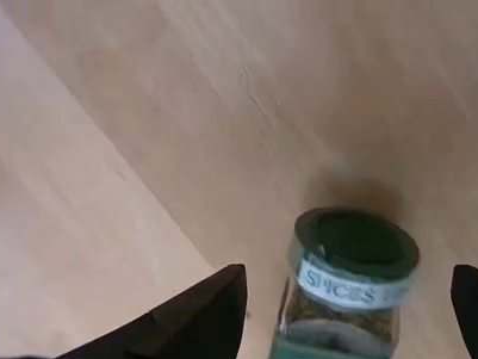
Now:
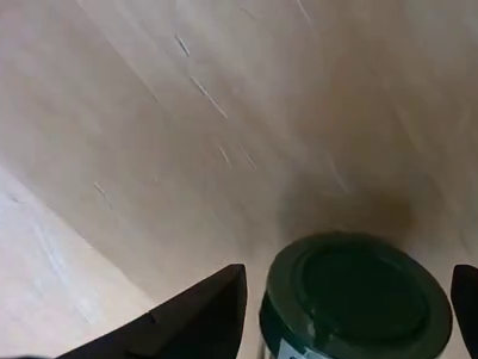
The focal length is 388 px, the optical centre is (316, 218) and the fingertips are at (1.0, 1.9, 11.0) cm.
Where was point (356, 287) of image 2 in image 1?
[353, 237]
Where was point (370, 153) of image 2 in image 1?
[367, 152]
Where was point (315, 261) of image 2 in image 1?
[325, 220]
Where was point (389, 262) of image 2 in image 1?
[377, 226]
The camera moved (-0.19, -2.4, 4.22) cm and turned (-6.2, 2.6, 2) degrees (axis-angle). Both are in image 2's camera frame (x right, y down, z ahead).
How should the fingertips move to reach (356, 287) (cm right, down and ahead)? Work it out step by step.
Match in image 1: (353, 237)
Lens distortion: small
With the camera's turn undone = (353, 237) rotated by (6.2, -2.6, -2) degrees = (335, 194)
Shift in y = 194 - 287 = -93 px
Pixels from centre = 194 - 218 = -24 px
Depth = (focal length × move down - pixels from centre × move ahead) / shift = (388 × (-2.4) - (-24) × 4.22) / (-93) = (-931.2 - (-101.28)) / (-93) = -829.92 / (-93) = 8.9 cm
Right of the camera = (x - centre x) × depth / focal length = (356 - 316) × 8.9 / 388 = 0.9 cm
Down from the camera = (y - centre y) × depth / focal length = (287 - 218) × 8.9 / 388 = 1.6 cm
From the fingertips = (right, down, depth) - fingertips = (0.9, 1.6, 8.9) - (1.0, 1.9, 11.0) = (-0.1, -0.3, -2.1) cm
Between the fingers? yes
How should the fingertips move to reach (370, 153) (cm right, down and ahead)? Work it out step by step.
Match in image 1: (367, 152)
Lens distortion: small
With the camera's turn undone = (367, 152) rotated by (6.2, -2.6, -2) degrees = (347, 107)
Shift in y = 107 - 153 = -46 px
Pixels from centre = 107 - 218 = -111 px
Depth = (focal length × move down - pixels from centre × move ahead) / shift = (388 × (-2.4) - (-111) × 4.22) / (-46) = (-931.2 - (-468.42)) / (-46) = -462.78 / (-46) = 10.1 cm
Right of the camera = (x - centre x) × depth / focal length = (370 - 316) × 10.1 / 388 = 1.4 cm
Down from the camera = (y - centre y) × depth / focal length = (153 - 218) × 10.1 / 388 = -1.7 cm
From the fingertips = (right, down, depth) - fingertips = (1.4, -1.7, 10.1) - (1.0, 1.9, 11.0) = (0.4, -3.6, -0.9) cm
Between the fingers? no
